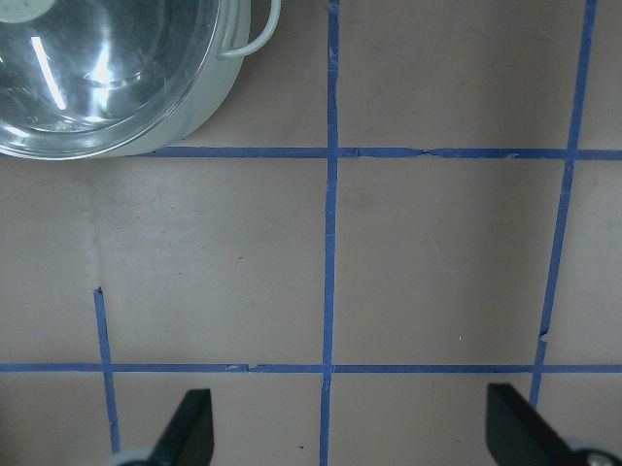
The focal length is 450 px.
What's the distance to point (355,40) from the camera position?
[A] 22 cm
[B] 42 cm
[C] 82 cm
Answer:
B
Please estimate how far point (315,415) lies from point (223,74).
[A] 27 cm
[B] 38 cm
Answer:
B
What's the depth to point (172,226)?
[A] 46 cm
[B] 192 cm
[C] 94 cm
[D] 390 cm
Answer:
A
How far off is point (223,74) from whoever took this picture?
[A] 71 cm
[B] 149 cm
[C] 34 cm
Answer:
C
